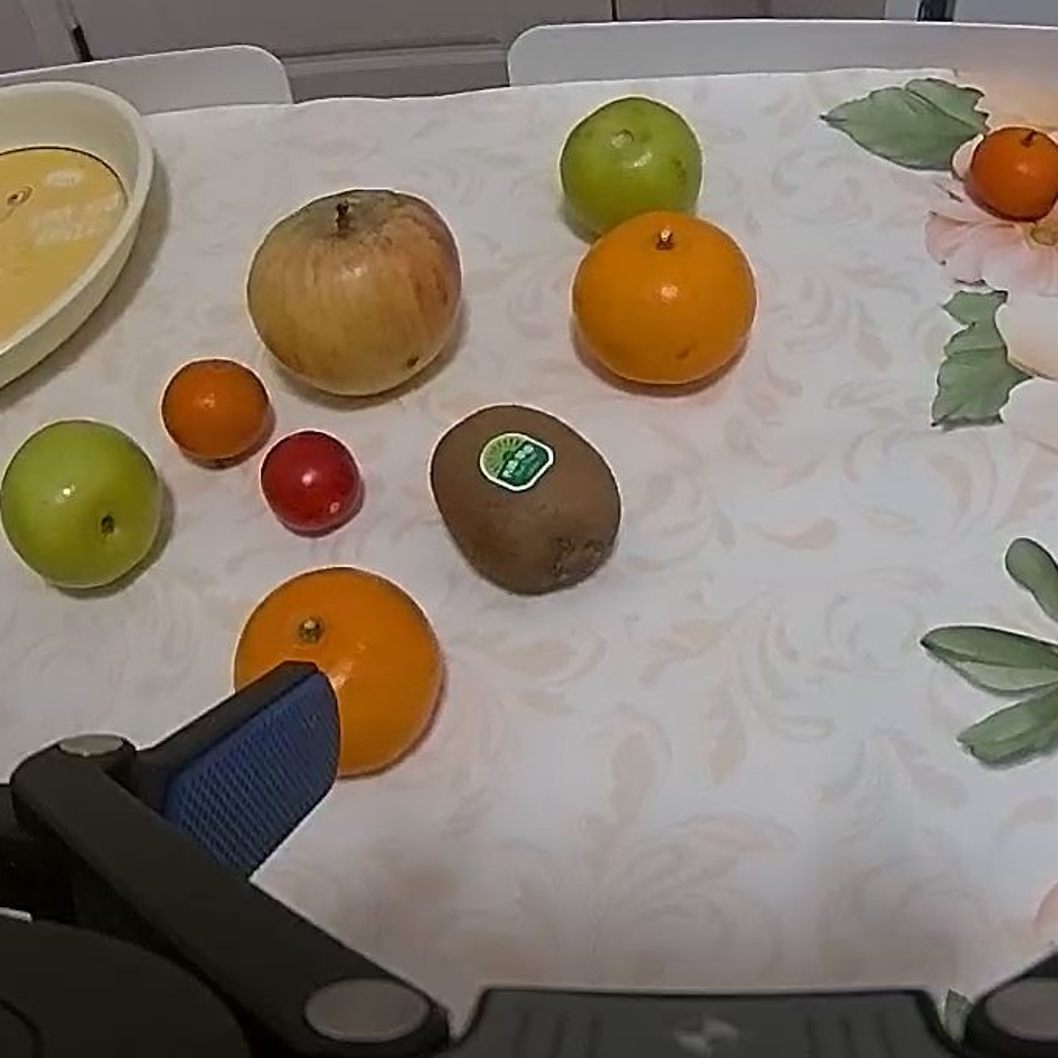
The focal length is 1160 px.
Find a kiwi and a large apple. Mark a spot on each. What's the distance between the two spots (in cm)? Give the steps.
Kiwi: pixel (529, 497), depth ≈ 32.7 cm
Large apple: pixel (353, 292), depth ≈ 35.2 cm
Offset in the image plane ≈ 8.6 cm
Depth offset = 35.2 - 32.7 = 2.5 cm
Straight-line distance = sqrt(offset in the image plane^2 + depth offset^2) = sqrt(8.6^2 + 2.5^2) = 9.0 cm
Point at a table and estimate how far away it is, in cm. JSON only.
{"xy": [844, 811], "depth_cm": 30.3}
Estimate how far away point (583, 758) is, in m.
0.31
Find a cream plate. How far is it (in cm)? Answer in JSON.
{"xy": [98, 132], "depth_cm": 47.0}
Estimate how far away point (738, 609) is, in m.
0.34
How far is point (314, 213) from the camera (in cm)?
37.6
